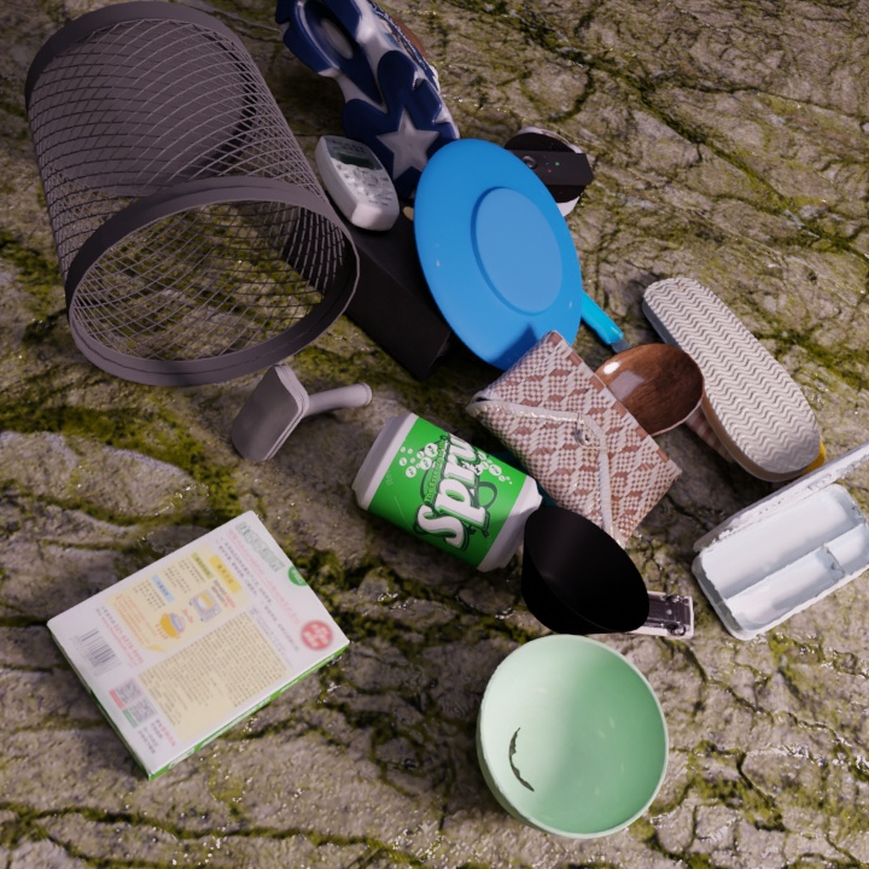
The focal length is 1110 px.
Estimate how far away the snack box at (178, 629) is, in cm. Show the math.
Opposite edges: (98, 705), (299, 571)
Physical span across the line of sight ~ 17.7 cm
Apparent span = sqrt((299 - 98)**2 + (705 - 571)**2) = 242 px
Distance from the camera = focal length * physical span / apparent span = 1110 * 17.7 / 242 = 81.2 cm
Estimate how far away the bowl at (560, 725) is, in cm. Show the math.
Opposite edges: (569, 634), (569, 838)
Physical span across the line of sight ~ 15.6 cm
Apparent span = 838 - 634 = 204 px
Distance from the camera = focal length * physical span / apparent span = 1110 * 15.6 / 204 = 84.9 cm
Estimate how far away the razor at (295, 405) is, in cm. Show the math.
Opposite edges: (241, 455), (367, 384)
Physical span across the line of sight ~ 12.1 cm
Apparent span = sqrt((367 - 241)**2 + (455 - 384)**2) = 145 px
Distance from the camera = focal length * physical span / apparent span = 1110 * 12.1 / 145 = 92.6 cm
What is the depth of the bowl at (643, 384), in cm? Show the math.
Opposite edges: (618, 352), (680, 424)
Physical span across the line of sight ~ 9.1 cm
Apparent span = sqrt((680 - 618)**2 + (424 - 352)**2) = 95 px
Distance from the camera = focal length * physical span / apparent span = 1110 * 9.1 / 95 = 106.3 cm
